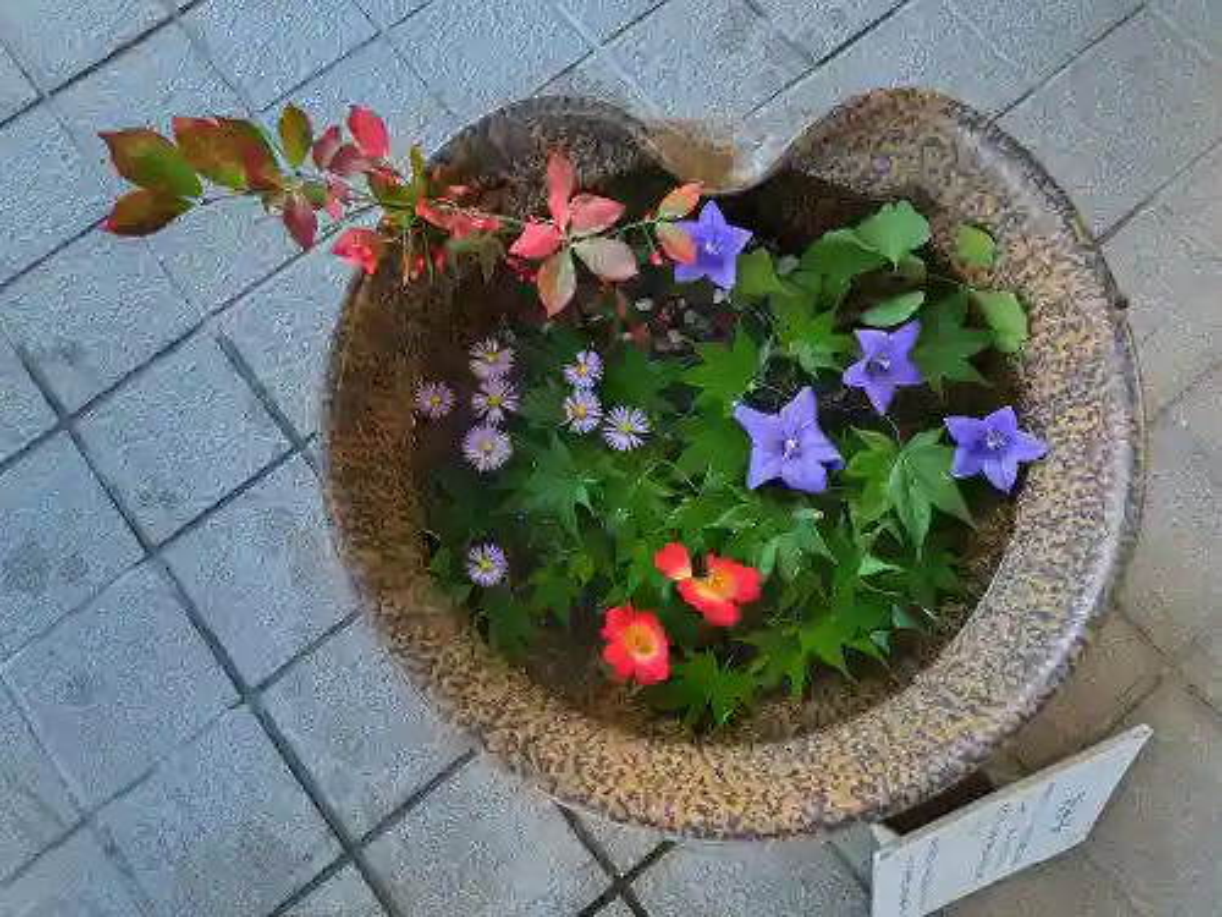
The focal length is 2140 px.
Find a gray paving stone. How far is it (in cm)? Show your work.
Position in the image: (265, 570)
Edge pixels: (257, 681), (277, 468)
Size in pixels = sqrt((277 - 257)^2 + (681 - 468)^2) = 214 px
Real size ≈ 14.3 cm
Depth = focal length * real size / size in pixels = 2140 * 14.3 / 214 = 143.0 cm
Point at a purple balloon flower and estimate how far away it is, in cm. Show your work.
Position in the image: (788, 446)
Edge pixels: (739, 404), (827, 485)
Size in pixels = sqrt((827 - 739)^2 + (485 - 404)^2) = 120 px
Real size ≈ 5.9 cm
Depth = focal length * real size / size in pixels = 2140 * 5.9 / 120 = 105.2 cm
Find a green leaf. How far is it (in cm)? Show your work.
Position in the image: (925, 485)
Edge pixels: (917, 551), (925, 431)
Size in pixels = sqrt((925 - 917)^2 + (551 - 431)^2) = 120 px
Real size ≈ 6.0 cm
Depth = focal length * real size / size in pixels = 2140 * 6.0 / 120 = 107.0 cm
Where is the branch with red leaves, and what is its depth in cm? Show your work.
Position in the image: (384, 189)
Edge pixels: (111, 155), (692, 253)
Size in pixels = sqrt((692 - 111)^2 + (253 - 155)^2) = 589 px
Real size ≈ 27.7 cm
Depth = focal length * real size / size in pixels = 2140 * 27.7 / 589 = 100.6 cm
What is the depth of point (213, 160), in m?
0.953
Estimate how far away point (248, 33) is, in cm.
155.2
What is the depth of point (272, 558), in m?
1.432
